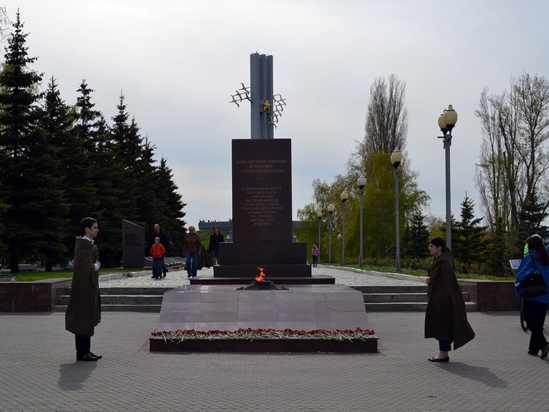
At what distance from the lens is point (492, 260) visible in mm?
34989

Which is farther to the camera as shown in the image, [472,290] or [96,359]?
[472,290]

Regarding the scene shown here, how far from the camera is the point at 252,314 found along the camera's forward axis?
1179 centimetres

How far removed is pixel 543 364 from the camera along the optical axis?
9609 millimetres

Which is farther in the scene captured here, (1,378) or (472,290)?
(472,290)

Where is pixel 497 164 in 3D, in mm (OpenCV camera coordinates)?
(13749, -2571, 45464)

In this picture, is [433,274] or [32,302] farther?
[32,302]

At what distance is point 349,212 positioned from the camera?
193 feet

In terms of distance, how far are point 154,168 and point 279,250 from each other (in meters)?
41.1

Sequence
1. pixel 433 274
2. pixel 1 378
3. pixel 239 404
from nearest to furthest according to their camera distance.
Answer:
1. pixel 239 404
2. pixel 1 378
3. pixel 433 274

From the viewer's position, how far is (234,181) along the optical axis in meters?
18.6

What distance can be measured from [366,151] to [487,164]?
54.3ft

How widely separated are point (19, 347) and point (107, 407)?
4.72 m

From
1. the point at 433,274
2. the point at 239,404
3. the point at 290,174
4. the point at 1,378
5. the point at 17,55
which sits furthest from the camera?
the point at 17,55

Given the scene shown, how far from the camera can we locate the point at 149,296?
1733cm

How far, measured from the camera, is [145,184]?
53.1m

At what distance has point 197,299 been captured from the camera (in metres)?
12.0

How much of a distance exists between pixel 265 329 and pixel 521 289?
3804 mm

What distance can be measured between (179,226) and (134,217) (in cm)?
1560

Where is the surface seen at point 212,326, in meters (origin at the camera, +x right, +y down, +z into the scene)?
(-0.97, 1.89, 11.47)

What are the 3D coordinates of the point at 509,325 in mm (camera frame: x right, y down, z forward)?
(4539, 2298, 14214)

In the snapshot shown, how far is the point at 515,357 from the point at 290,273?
28.2 ft

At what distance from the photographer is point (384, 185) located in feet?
177
